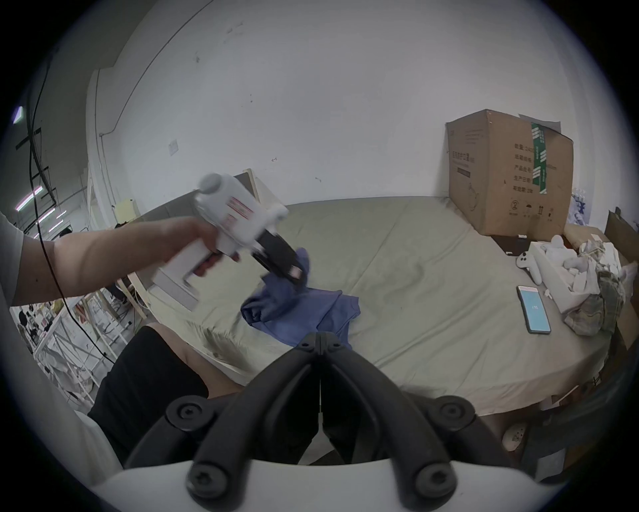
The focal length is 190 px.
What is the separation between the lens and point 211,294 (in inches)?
23.11

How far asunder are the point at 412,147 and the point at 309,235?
2.967ft

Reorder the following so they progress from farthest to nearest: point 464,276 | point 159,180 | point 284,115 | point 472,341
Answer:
1. point 159,180
2. point 284,115
3. point 464,276
4. point 472,341

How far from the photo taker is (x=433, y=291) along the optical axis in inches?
16.35

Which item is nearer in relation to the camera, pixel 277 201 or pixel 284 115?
pixel 284 115

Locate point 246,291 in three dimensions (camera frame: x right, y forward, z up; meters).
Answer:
(-0.232, 0.566, -0.113)

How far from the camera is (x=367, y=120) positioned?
100.6cm

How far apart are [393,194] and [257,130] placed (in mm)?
1178

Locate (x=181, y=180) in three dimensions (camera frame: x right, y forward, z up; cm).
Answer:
(-172.9, 183.0, 94.2)

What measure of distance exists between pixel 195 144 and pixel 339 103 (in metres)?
1.547

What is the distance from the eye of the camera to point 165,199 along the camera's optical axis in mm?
2124

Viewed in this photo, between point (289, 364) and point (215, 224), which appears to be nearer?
point (289, 364)

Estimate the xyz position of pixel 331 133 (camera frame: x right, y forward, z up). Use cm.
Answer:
(8.6, 113.1, 84.9)

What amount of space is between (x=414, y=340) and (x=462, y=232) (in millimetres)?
572

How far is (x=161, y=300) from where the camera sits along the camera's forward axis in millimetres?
609

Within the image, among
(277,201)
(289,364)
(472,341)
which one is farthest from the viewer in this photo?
(277,201)

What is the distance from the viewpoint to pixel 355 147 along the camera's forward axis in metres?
1.136

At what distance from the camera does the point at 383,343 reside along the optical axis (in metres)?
0.329

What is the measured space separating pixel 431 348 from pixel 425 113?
128.7 centimetres

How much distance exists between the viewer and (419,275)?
1.568 ft

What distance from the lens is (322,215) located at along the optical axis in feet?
3.529

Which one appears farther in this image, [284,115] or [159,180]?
[159,180]

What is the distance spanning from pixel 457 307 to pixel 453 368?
0.524ft
